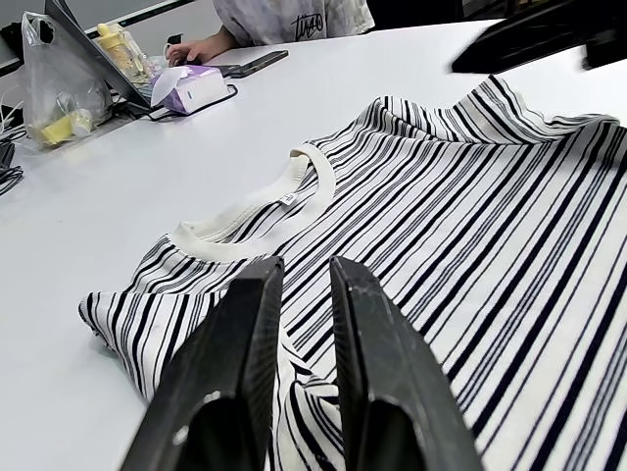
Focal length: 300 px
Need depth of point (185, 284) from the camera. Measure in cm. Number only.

20.7

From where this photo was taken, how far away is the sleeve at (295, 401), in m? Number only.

0.129

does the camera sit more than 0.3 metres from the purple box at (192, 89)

yes

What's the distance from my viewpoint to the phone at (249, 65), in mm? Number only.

718

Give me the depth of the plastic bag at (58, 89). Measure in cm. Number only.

62.0

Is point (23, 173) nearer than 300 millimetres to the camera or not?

no

